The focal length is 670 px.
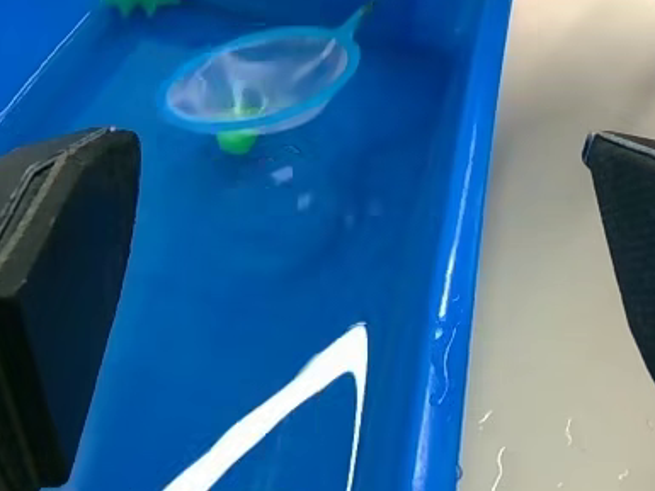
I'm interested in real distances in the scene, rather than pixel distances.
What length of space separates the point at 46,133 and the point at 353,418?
0.547 ft

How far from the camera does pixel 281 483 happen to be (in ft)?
0.599

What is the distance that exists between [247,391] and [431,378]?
0.249 feet

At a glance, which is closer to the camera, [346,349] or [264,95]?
[346,349]

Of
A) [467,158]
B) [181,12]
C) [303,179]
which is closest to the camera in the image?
[467,158]

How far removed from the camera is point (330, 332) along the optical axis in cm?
21.0

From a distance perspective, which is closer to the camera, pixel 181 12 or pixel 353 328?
pixel 353 328

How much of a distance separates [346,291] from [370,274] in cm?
1.1

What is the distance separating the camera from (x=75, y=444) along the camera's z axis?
0.073 m

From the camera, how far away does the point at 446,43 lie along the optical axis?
29.3 centimetres

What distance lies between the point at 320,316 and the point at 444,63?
14.5 cm

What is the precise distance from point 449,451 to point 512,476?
0.078 meters

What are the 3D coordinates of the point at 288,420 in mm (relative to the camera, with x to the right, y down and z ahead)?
(-11, 49, 192)

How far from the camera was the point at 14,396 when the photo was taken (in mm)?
63

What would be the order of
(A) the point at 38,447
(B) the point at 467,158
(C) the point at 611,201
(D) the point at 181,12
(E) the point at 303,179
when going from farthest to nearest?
(D) the point at 181,12, (E) the point at 303,179, (B) the point at 467,158, (C) the point at 611,201, (A) the point at 38,447

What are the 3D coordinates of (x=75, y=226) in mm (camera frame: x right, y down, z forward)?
(-26, -2, 70)

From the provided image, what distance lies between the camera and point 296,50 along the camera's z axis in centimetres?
28.4

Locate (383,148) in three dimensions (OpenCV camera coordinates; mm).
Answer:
(22, -38, 262)

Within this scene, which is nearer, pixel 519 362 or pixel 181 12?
pixel 519 362

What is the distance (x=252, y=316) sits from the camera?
0.212 metres

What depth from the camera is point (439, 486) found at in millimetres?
122

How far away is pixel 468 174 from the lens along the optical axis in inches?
6.90
